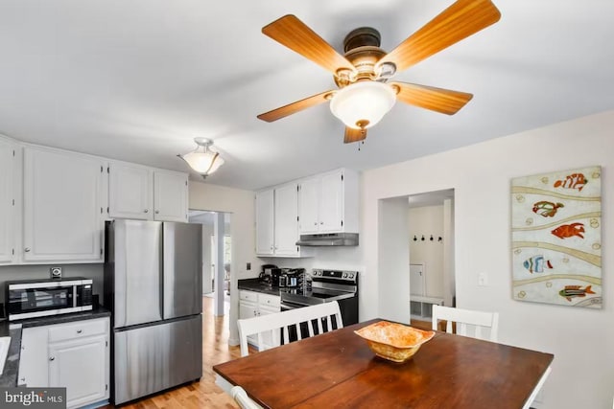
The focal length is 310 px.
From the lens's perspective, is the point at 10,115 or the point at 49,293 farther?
the point at 49,293

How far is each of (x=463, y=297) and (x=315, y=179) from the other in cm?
207

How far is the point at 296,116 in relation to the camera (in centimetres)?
212

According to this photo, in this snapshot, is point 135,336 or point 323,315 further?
point 135,336

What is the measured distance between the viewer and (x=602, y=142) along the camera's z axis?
7.00ft

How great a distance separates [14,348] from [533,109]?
3.62 metres

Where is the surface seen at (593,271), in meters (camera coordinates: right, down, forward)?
(1.92, 0.45, 2.11)

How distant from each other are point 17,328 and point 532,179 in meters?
4.06

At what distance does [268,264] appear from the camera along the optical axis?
4957mm

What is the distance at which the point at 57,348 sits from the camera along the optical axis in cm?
258

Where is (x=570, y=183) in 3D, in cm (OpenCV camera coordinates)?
(187, -15, 223)

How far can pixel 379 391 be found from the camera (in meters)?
1.21

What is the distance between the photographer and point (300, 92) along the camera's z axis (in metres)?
1.76

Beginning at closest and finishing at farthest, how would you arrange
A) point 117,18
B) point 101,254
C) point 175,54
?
point 117,18
point 175,54
point 101,254

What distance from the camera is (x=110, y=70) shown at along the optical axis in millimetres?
1560

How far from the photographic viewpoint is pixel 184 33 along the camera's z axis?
1.30m

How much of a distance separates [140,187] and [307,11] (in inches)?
113

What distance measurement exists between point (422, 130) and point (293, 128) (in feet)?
3.27

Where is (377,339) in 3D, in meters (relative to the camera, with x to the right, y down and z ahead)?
(0.34, 0.66, 1.53)

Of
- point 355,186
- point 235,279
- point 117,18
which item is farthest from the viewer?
point 235,279

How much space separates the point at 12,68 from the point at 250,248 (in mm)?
3621

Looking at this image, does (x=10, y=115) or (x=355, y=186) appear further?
(x=355, y=186)

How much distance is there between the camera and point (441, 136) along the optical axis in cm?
256
